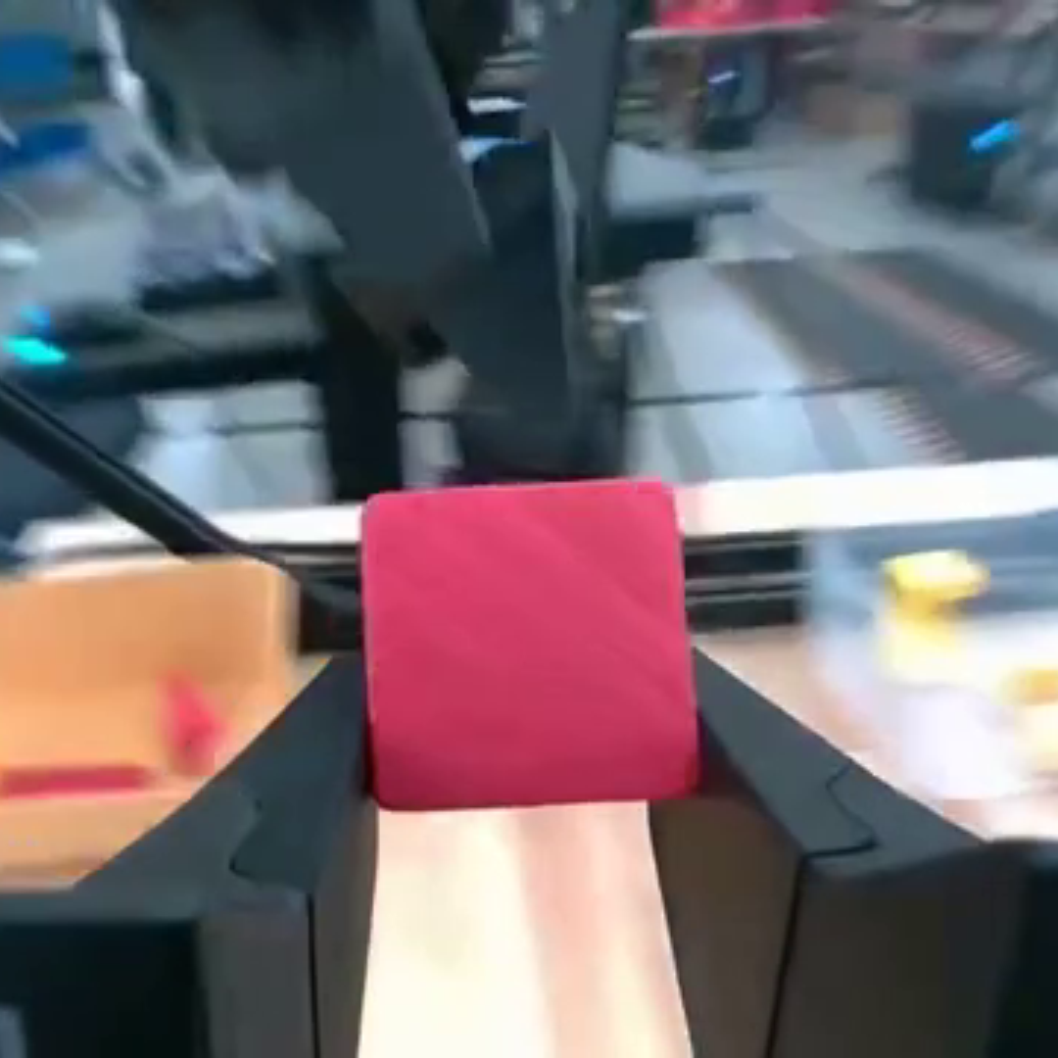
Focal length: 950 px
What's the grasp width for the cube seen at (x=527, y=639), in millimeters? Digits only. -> 29
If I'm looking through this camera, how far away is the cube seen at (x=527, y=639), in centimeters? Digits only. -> 8.7
